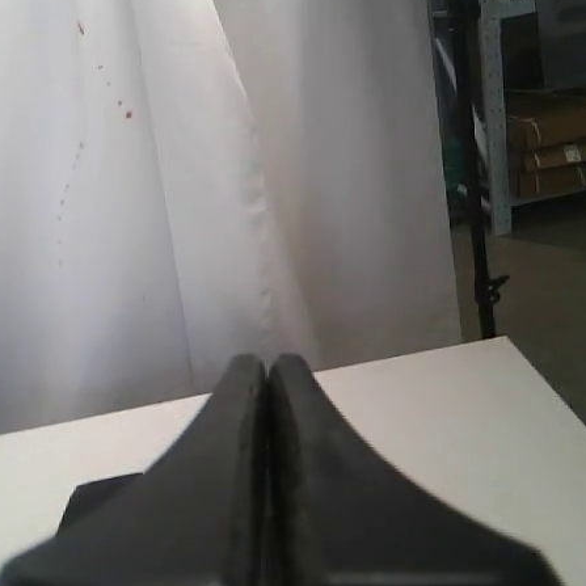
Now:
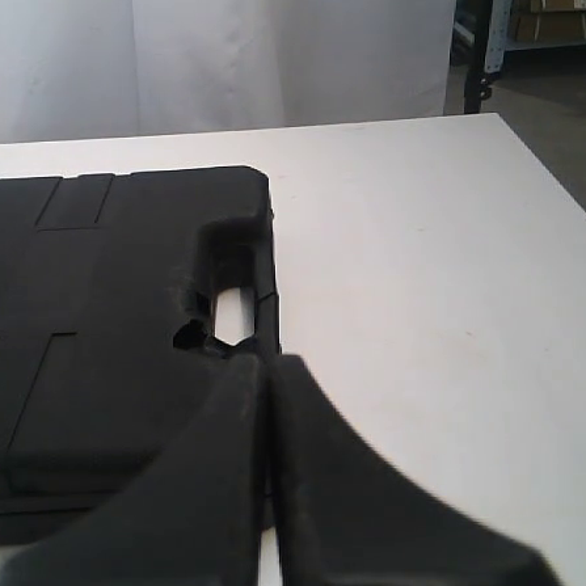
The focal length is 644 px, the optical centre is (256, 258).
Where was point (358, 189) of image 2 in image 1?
[396, 440]
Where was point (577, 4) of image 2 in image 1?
[569, 158]
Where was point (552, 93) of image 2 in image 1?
[565, 241]
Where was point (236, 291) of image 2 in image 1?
hidden
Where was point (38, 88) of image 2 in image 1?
[100, 355]
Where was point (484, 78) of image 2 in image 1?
[491, 284]
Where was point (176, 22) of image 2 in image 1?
[214, 287]
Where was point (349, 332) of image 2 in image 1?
out of view
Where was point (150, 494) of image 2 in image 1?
on the gripper
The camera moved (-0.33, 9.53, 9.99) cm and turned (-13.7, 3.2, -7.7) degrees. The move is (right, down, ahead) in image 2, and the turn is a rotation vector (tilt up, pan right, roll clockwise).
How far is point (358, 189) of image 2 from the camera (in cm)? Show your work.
Match in image 1: (396, 440)
Lens distortion: small
Corrected for the turn = (396, 440) rotated by (13.7, -3.2, 7.7) degrees = (340, 295)
Disparity in y = 295 - 189 = 106 px
Pixels from centre = 295 - 258 = 37 px
Depth = (focal length * move down - pixels from centre * move ahead) / disparity = (644 * 9.53 - 37 * 9.99) / 106 = (6137.32 - 369.63) / 106 = 5767.69 / 106 = 54.4 cm
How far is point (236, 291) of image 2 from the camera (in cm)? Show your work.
Match in image 1: hidden, so can't triangulate
Depth by eye: about 44.3 cm
